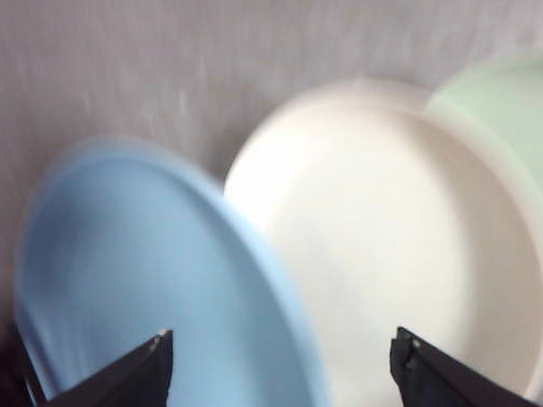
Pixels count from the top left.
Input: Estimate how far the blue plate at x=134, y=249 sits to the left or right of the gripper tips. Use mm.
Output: About 71 millimeters to the left.
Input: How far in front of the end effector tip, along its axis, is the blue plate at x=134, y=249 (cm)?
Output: The blue plate at x=134, y=249: 10.2 centimeters.
